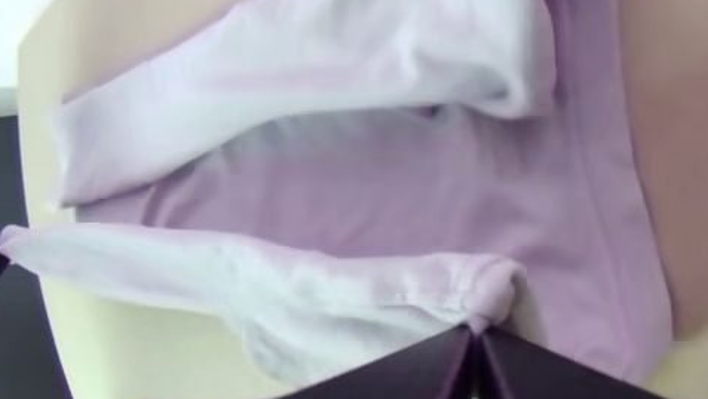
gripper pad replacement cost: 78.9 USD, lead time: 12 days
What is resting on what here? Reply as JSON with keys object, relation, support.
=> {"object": "light purple garment", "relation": "on", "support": "cream-coloured surface"}
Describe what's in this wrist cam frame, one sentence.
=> A light purple garment with paler folded-over parts lies on a cream-coloured surface, with dark gripper jaws at the bottom edge touching one of the folds.
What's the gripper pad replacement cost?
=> The gripper pad replacement costs 78.9 USD.
Which has more distance from the camera: the point at x=269, y=149 or the point at x=471, y=8?
=> the point at x=269, y=149
In terms of distance to the camera, which is greater: the t-shirt seen at x=359, y=165 or the point at x=110, y=34?
=> the point at x=110, y=34
